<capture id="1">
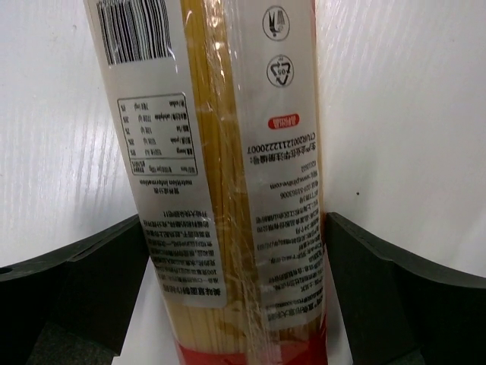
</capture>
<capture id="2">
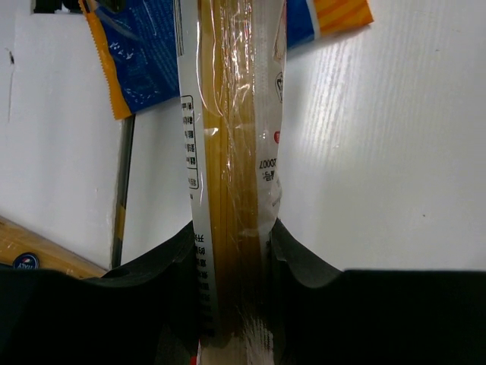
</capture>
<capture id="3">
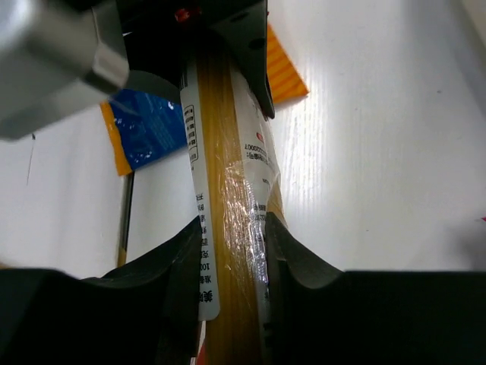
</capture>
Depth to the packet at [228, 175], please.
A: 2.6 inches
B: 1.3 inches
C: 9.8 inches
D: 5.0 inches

D

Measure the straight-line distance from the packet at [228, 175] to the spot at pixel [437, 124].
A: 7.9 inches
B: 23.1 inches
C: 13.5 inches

C

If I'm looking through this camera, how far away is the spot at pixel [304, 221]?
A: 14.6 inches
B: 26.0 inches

A

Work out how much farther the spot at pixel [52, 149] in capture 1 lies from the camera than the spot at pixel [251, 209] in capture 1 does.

0.9 inches

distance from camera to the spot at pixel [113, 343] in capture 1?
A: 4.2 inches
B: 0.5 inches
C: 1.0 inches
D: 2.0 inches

A

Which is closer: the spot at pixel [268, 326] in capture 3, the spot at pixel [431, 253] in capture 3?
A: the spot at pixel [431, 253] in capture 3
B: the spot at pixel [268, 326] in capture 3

B

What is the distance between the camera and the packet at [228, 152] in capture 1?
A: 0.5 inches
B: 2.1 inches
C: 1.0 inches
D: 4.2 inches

D

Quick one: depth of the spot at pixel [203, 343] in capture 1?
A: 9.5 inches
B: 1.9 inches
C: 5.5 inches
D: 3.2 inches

C

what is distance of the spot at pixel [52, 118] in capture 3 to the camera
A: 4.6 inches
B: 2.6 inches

B

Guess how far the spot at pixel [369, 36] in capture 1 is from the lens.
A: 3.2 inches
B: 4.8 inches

B

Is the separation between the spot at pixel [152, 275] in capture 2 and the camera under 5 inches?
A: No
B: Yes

B

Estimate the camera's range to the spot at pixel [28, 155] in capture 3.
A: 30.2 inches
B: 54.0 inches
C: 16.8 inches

C

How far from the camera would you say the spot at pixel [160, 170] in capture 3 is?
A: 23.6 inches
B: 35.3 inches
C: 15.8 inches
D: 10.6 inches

C

